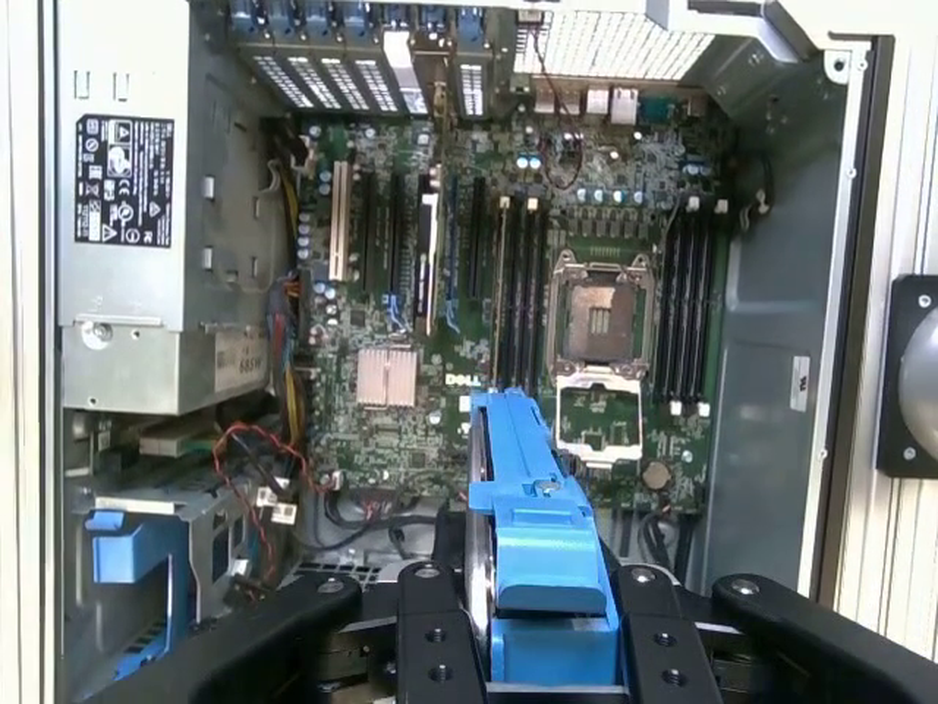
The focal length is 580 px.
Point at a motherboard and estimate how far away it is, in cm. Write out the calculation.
Position in the image: (535, 253)
Opposite edges: (301, 296), (722, 306)
Size in the image = √((722 − 301)² + (306 − 296)²) = 421 px
Actual size ≈ 31.7 cm
Depth = focal length × actual size / size in the image = 580 × 31.7 / 421 = 43.7 cm
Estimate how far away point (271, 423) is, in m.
0.45
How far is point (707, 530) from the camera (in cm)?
45.0
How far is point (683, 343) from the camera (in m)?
0.44
